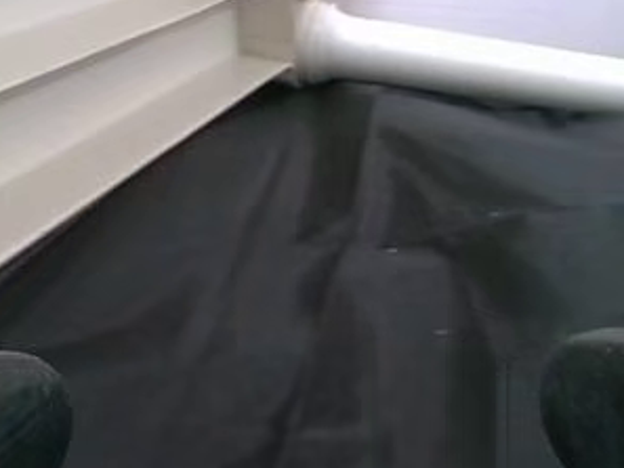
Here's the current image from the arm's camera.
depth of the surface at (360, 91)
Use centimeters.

It's 48.4 centimeters away.

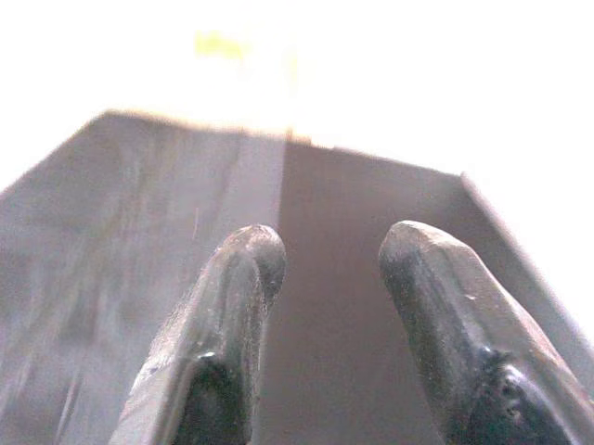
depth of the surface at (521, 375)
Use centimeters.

It's 5.4 centimeters away.

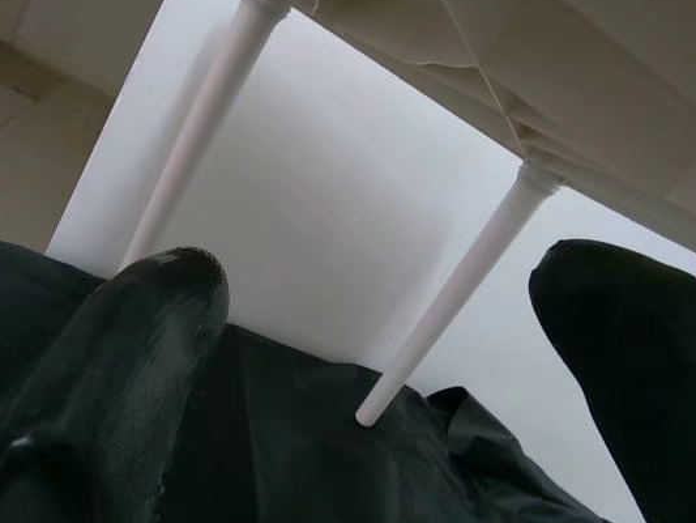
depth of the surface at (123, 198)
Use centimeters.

It's 53.6 centimeters away.

